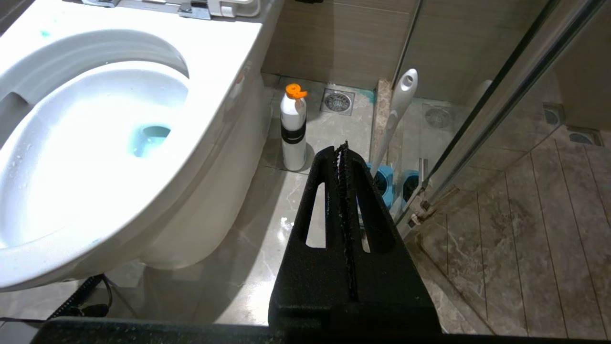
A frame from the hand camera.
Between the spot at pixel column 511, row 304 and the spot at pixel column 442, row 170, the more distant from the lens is the spot at pixel column 511, row 304.
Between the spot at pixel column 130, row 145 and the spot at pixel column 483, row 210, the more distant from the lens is the spot at pixel column 483, row 210.
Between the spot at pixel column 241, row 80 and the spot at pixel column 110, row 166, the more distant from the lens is the spot at pixel column 110, row 166.
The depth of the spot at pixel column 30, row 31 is 0.487 m.
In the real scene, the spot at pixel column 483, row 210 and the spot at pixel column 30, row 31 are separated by 0.999 m, point to point.
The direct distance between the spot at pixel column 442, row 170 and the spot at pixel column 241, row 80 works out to 0.319 m.
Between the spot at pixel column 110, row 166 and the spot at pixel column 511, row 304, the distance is 0.865 m.
